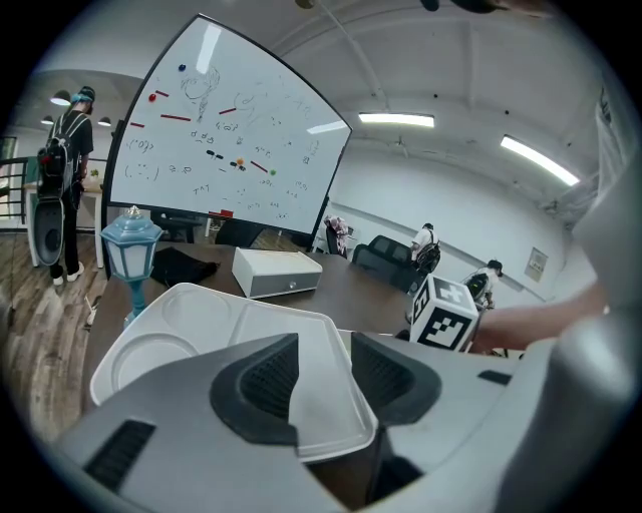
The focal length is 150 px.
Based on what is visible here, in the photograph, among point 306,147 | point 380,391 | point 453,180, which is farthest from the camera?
point 453,180

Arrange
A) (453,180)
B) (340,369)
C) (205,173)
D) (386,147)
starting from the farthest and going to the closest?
(386,147) > (453,180) > (205,173) > (340,369)

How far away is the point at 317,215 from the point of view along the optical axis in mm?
1126

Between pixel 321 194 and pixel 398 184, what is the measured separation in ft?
9.227

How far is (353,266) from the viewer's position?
1.062 metres

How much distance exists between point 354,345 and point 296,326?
0.138 meters

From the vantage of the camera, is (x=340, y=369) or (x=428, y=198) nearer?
(x=340, y=369)

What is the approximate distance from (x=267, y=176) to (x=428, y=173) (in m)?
3.406

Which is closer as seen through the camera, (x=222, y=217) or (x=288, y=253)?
(x=288, y=253)

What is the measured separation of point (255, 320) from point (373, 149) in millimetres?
4381

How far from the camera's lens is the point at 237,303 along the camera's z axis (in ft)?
0.674

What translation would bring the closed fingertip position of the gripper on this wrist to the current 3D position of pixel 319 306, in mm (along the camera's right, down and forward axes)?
(-17, 93, 323)

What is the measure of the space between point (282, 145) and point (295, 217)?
450mm

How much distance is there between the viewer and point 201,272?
0.323m

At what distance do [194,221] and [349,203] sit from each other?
339.7cm

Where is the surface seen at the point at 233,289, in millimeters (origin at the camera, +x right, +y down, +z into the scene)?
(-229, 84, 353)

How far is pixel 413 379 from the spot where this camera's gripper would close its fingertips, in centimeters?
6.8

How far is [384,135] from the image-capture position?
2.725m

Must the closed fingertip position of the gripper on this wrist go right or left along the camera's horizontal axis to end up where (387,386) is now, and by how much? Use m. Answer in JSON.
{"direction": "right", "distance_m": 0.029}

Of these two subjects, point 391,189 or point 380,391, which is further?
point 391,189

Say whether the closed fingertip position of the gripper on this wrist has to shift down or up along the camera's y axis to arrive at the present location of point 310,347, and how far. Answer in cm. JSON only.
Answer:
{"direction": "down", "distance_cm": 7.1}

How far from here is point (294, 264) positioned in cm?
47.1

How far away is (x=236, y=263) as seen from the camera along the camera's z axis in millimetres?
398

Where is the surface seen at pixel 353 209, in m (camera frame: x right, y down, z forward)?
(0.789, -1.188, 3.706)

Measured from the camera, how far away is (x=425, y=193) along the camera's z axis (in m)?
2.658

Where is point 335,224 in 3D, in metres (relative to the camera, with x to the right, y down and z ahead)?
(0.140, -0.340, 1.596)

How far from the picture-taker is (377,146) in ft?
10.045
